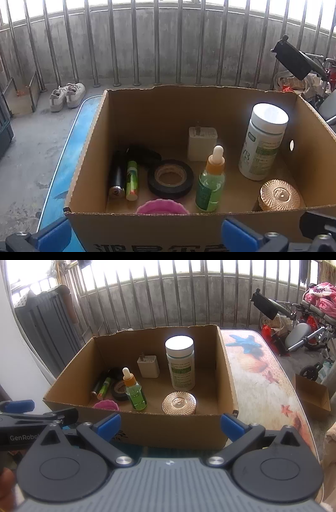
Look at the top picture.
(1) What's the range from the camera to the black tube at (x=117, y=178)?
Solution: 328 mm
(2) If you measured straight from the open cardboard box at (x=164, y=246) to the pink dish at (x=162, y=206) with a ruler, what would you get?
Solution: 65 mm
(3) Given the metal railing at (x=156, y=42) and the copper-lidded jar at (x=280, y=195), return the one farther from the camera.
Solution: the metal railing
(4) Could you check which is nearer to the camera, the white charger plug at (x=202, y=143) or the open cardboard box at (x=164, y=246)?
Solution: the open cardboard box
(5) Is the black tape roll at (x=170, y=178) nearer to the camera than the pink dish at (x=162, y=206), or the other way round?
Solution: the pink dish
